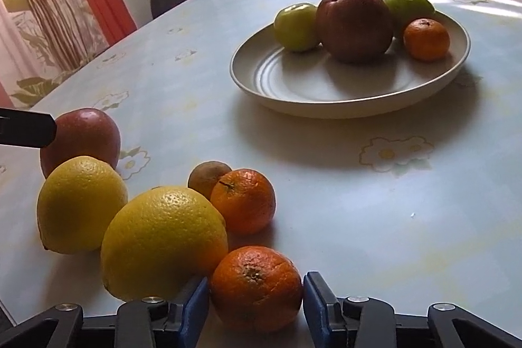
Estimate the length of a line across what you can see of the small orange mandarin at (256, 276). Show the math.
Real size ~ 3.1 cm
Endpoints: (250, 330), (260, 246)
Size in pixels = sqrt((260 - 250)**2 + (330 - 246)**2) = 85 px
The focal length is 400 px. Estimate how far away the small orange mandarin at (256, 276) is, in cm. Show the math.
Depth = focal length * real size / size in pixels = 400 * 3.1 / 85 = 14.6 cm
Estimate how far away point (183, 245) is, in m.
0.17
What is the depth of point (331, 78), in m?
0.30
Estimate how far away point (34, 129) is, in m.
0.19
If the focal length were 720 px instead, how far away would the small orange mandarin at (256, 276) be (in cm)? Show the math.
Depth = focal length * real size / size in pixels = 720 * 3.1 / 85 = 26.3 cm
